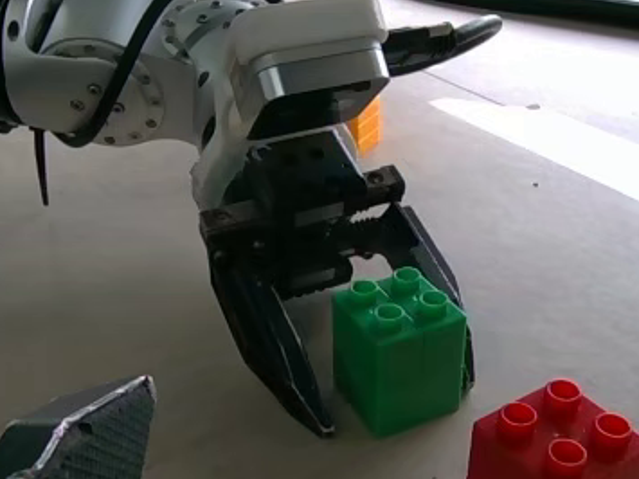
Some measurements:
Sweeping your gaze down the frame from its upper edge, which would you notice first, the red cube at (557, 469) or the green cube at (400, 334)?
Answer:
the green cube
Does the green cube at (400, 334) sit sideways between the red cube at (557, 469) and the image's right edge?
Answer:
no
If this image were shown on a transparent display and viewed from its back, is the green cube at (400, 334) to the left or right of the red cube at (557, 469)?
Answer:
right
